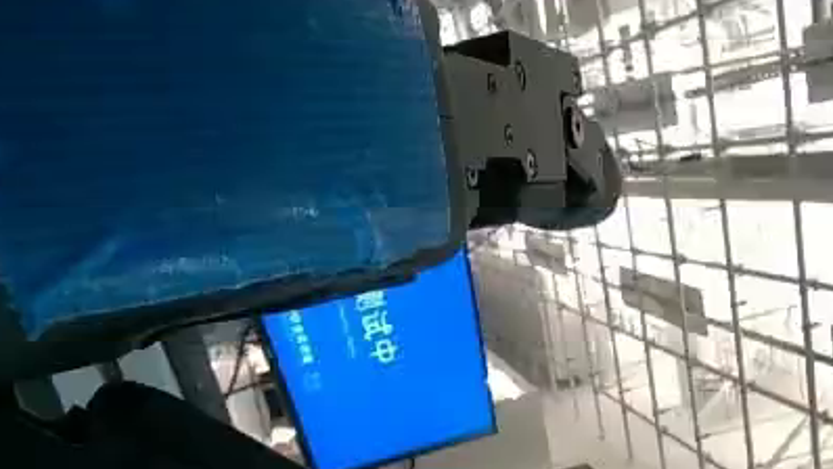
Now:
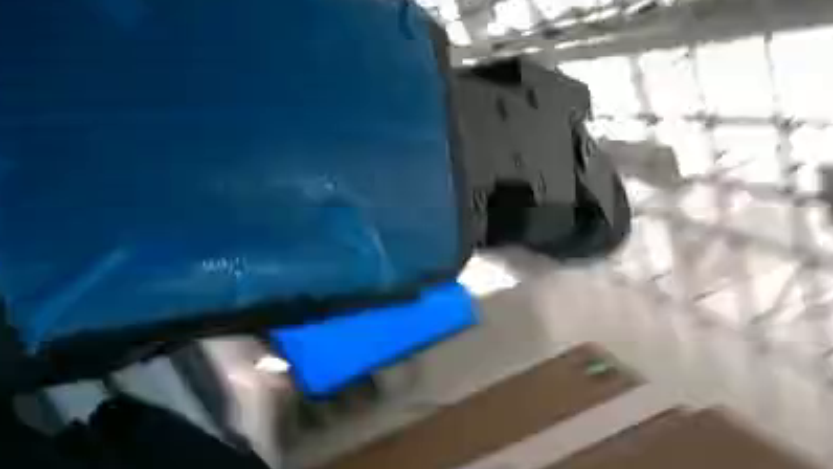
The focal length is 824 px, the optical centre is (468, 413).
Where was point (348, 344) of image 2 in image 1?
[365, 430]
